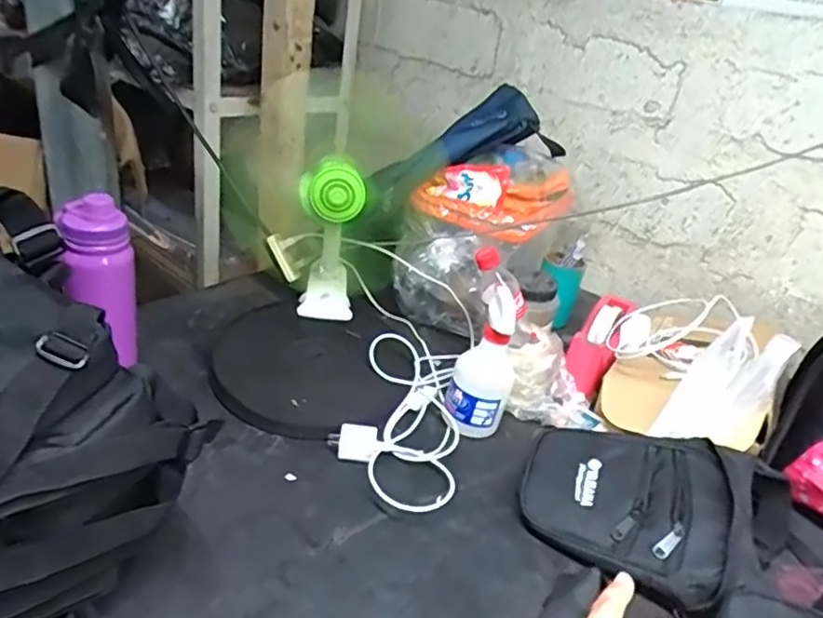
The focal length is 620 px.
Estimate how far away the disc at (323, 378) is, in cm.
87.2
